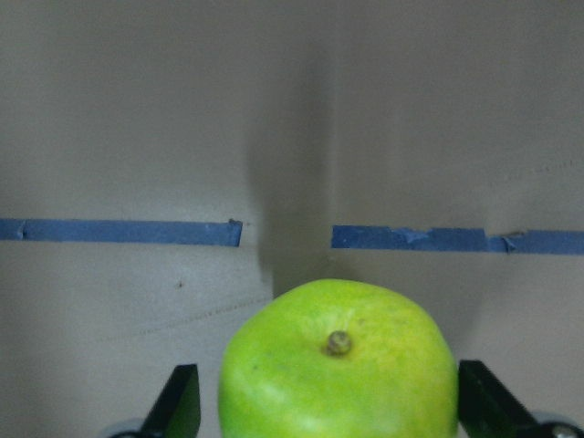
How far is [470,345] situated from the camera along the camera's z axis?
18.0cm

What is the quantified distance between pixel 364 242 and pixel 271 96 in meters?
0.066

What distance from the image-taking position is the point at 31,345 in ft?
0.655

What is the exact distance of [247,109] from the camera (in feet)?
0.509

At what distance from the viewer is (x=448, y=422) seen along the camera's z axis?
0.424 ft

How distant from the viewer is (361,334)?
0.136m

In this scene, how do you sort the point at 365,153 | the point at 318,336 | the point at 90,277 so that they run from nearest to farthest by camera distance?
the point at 318,336 → the point at 365,153 → the point at 90,277

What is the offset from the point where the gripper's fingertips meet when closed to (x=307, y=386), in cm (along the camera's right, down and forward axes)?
(-0.8, -0.9, -3.7)

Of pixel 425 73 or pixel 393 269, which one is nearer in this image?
pixel 425 73

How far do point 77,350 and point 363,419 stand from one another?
14.6 centimetres

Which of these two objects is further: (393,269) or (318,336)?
(393,269)

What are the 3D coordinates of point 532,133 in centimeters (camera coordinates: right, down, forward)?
(8.4, -3.0, 15.0)

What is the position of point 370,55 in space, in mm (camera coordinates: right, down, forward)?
(26, -56, 146)

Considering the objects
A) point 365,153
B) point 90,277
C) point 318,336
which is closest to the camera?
point 318,336

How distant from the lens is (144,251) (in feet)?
0.583

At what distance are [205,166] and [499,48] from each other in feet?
0.365

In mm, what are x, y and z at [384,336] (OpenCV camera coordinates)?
(29, 37, 135)

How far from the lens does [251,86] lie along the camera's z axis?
0.152m

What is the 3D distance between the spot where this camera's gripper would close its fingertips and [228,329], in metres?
0.050

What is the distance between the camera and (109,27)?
0.150 meters

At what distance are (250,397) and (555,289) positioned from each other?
0.127 metres

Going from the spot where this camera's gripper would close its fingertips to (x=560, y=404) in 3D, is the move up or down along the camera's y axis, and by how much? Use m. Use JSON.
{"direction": "down", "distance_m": 0.024}

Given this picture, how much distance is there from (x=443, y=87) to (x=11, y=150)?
0.166 metres

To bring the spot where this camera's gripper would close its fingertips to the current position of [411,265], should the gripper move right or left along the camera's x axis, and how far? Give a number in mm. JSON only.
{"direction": "right", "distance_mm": 35}

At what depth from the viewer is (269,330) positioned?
0.465ft

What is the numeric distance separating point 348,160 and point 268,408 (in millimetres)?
89
